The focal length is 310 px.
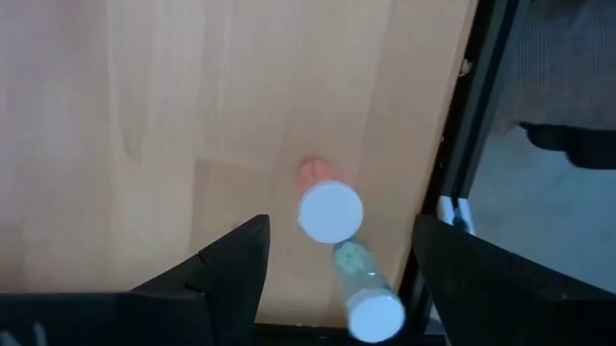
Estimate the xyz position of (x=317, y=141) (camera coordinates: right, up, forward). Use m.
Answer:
(0.004, 0.020, 0.181)

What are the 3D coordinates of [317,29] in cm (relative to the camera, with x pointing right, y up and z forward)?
(0.3, 7.8, 16.5)

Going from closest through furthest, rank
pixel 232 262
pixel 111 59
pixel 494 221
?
pixel 232 262
pixel 111 59
pixel 494 221

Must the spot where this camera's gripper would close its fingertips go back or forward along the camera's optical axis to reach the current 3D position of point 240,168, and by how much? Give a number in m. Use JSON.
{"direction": "forward", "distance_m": 0.071}

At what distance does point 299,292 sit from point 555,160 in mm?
1128

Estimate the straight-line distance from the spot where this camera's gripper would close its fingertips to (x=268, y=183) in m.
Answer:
0.085

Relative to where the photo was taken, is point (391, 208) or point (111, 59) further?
point (391, 208)

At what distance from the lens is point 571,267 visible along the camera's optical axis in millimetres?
1137

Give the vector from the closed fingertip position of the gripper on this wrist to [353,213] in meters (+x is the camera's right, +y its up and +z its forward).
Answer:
(0.007, 0.004, 0.017)

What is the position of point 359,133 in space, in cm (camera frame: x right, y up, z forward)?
(2.9, 2.5, 18.3)

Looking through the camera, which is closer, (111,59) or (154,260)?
(111,59)

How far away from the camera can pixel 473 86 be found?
176 mm

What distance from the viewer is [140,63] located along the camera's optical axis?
160 mm

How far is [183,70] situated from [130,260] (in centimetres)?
11.9

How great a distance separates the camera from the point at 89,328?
0.036 metres

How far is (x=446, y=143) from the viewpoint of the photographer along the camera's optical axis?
190 millimetres

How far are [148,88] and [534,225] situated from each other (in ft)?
4.153

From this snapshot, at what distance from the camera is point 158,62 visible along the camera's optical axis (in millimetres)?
161

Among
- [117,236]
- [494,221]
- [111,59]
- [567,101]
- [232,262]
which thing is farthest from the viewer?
[494,221]

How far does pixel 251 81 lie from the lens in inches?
6.63

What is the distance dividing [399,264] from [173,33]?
0.194 meters

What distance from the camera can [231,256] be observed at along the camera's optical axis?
73mm

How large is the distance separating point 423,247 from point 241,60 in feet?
0.428

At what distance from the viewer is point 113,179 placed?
0.175 meters

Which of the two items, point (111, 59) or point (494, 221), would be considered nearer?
point (111, 59)

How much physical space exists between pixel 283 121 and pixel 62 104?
0.116 meters

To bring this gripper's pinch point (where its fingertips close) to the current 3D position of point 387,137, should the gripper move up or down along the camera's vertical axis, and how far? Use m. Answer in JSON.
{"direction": "up", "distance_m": 0.042}
